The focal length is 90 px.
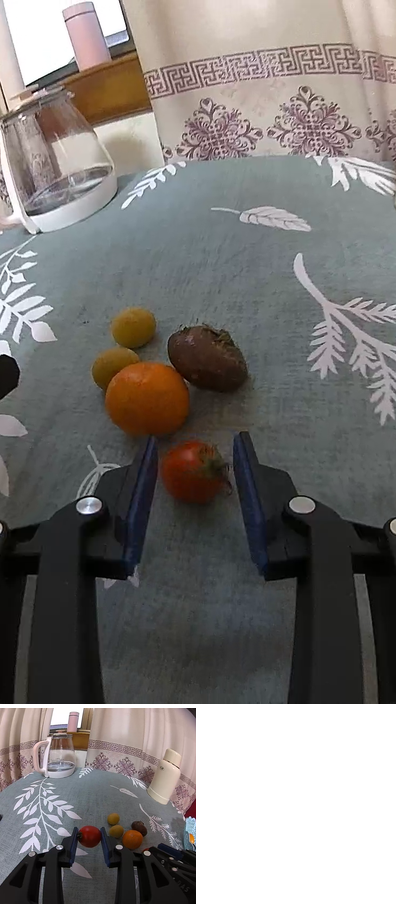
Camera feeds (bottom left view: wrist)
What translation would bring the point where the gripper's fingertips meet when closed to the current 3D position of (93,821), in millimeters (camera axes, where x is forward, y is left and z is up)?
(69, -3, 2)

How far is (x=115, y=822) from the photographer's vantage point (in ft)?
0.64

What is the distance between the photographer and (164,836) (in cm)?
19.4

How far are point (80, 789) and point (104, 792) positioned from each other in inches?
3.18

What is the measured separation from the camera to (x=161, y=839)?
7.29 inches

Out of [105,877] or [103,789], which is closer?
[105,877]

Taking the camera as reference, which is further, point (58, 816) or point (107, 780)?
point (107, 780)

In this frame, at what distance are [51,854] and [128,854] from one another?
0.07 meters

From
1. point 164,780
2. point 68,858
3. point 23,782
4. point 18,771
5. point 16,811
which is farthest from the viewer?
point 18,771

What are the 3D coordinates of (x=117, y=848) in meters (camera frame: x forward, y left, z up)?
(0.078, -0.018, -0.039)

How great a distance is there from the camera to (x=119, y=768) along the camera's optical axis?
21.13 inches

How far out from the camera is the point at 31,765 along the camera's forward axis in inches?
17.48

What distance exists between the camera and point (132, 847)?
0.472 feet

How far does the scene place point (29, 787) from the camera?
246mm

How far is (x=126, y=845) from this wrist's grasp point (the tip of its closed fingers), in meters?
0.07

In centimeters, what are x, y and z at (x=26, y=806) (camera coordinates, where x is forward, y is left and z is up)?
(18.2, 17.6, -0.2)

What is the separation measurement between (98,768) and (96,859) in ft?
1.67

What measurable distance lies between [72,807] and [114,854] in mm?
170

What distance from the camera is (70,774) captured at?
1.224 ft

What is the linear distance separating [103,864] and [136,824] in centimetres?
10.0

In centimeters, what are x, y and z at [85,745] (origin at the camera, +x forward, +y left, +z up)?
(47.2, 6.9, 37.0)

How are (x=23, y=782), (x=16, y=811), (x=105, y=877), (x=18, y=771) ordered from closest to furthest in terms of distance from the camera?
(x=105, y=877)
(x=16, y=811)
(x=23, y=782)
(x=18, y=771)

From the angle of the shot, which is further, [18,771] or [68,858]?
[18,771]

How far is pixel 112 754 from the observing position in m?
0.49

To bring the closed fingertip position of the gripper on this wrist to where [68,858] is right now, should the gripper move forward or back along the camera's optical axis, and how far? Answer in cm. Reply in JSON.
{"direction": "back", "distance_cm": 6.4}

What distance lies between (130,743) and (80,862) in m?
0.59

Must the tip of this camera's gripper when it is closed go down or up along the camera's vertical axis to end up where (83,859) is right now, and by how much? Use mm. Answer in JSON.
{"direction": "down", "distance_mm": 49}
